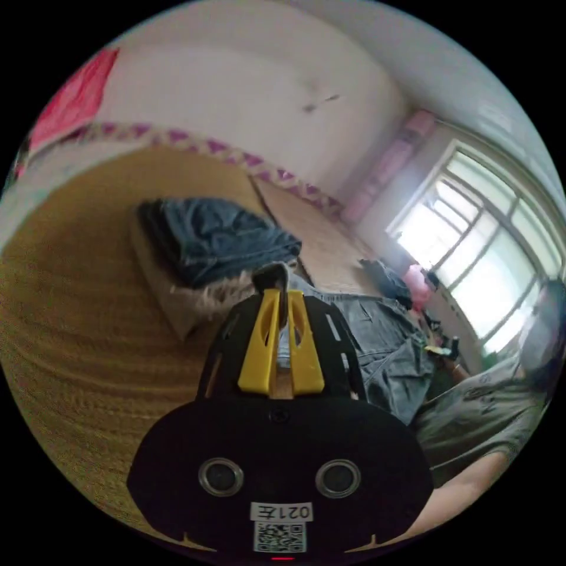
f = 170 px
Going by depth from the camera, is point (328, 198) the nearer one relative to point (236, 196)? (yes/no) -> No
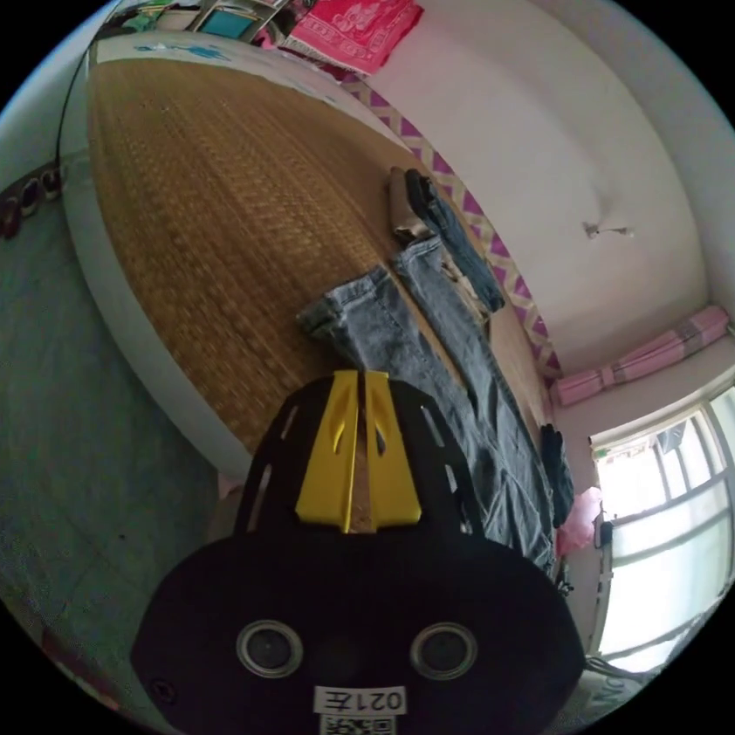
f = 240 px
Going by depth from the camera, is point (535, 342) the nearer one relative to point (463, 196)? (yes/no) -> No
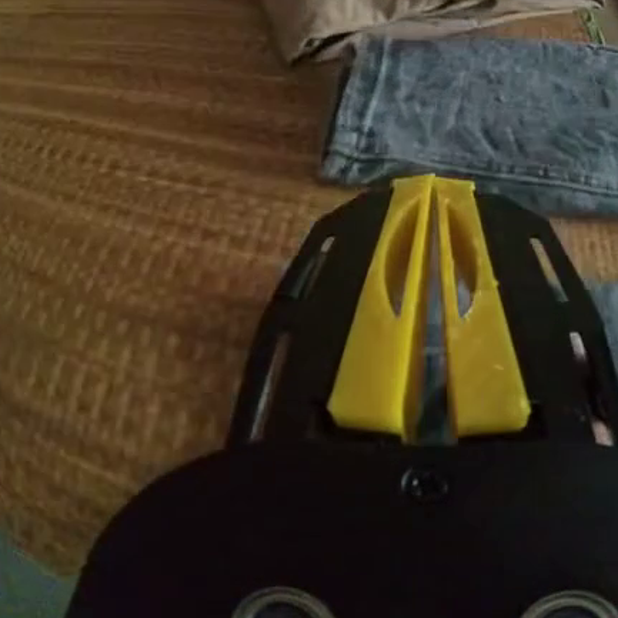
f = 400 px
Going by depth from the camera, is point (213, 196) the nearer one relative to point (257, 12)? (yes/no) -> Yes
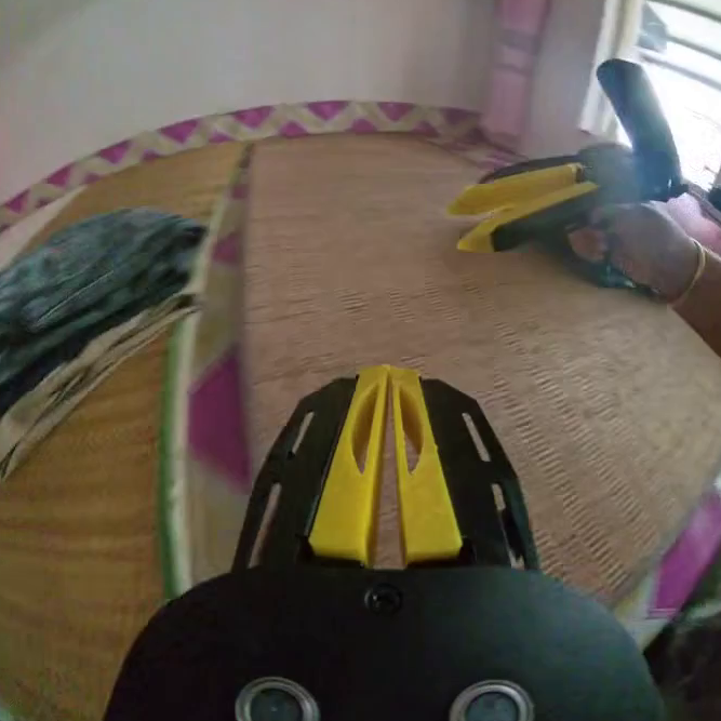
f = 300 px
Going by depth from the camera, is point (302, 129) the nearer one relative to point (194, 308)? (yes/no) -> No
